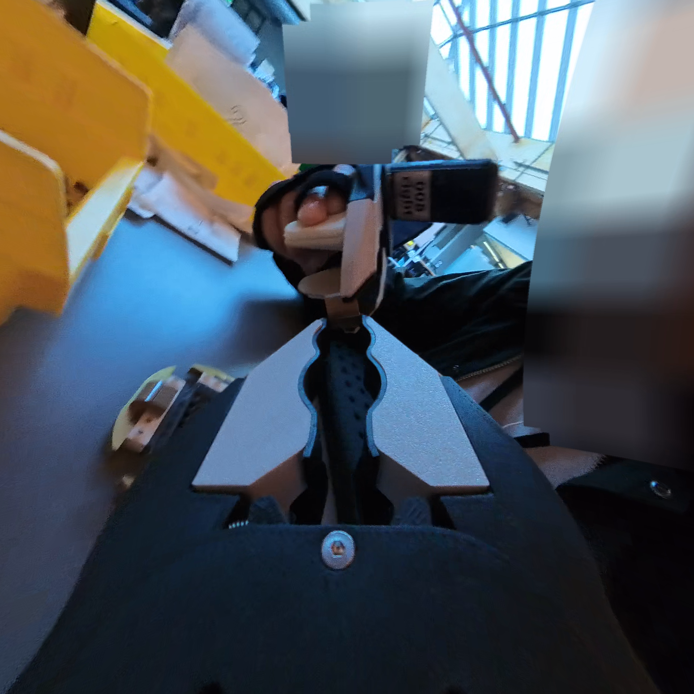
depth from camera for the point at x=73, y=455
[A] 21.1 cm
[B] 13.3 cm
B
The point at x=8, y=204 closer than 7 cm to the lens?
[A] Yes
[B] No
B
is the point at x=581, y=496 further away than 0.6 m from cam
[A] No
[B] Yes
A
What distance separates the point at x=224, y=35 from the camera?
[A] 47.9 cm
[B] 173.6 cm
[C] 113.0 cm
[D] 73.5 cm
C
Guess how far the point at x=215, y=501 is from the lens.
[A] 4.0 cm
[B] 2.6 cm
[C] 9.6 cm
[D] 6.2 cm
D
